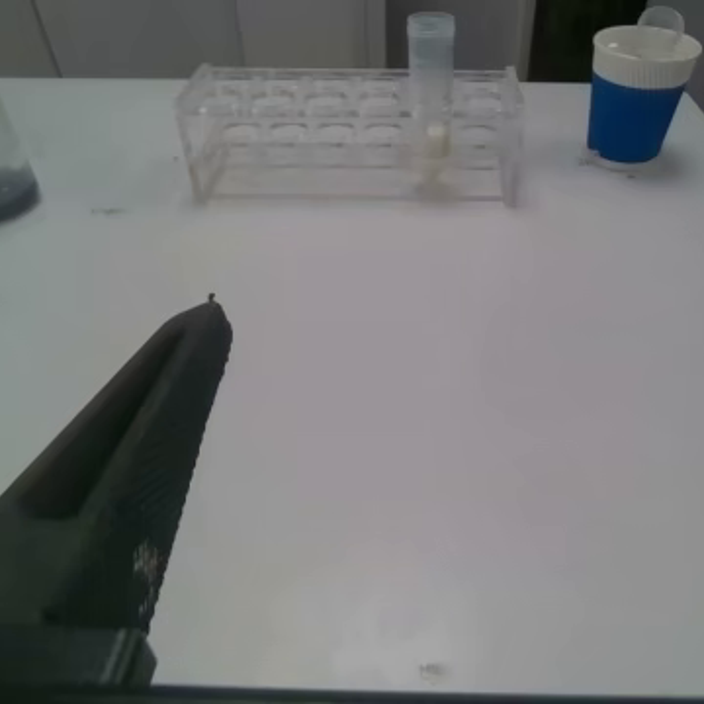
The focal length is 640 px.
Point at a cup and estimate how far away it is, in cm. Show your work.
Location: (646, 55)
Edge pixels: (594, 69), (677, 103)
Size in the image = √((677 − 594)² + (103 − 69)²) = 90 px
Actual size ≈ 6.7 cm
Distance = focal length × actual size ÷ size in the image = 640 × 6.7 ÷ 90 = 47.6 cm
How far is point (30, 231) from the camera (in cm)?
44.2
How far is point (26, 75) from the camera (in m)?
1.321
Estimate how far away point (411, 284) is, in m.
0.399
